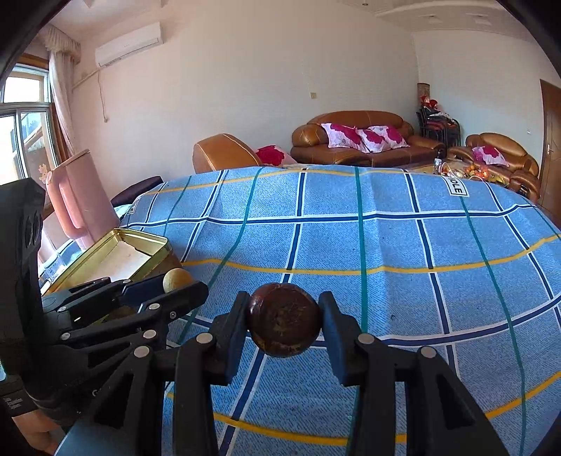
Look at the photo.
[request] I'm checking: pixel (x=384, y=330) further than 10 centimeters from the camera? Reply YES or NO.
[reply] YES.
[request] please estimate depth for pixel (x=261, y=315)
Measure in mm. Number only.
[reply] 100
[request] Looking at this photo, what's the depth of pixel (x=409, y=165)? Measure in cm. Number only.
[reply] 207.9
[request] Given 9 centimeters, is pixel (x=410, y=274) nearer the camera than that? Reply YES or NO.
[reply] NO.
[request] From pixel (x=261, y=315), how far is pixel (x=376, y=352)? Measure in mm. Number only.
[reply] 56
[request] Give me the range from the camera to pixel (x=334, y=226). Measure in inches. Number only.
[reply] 10.1
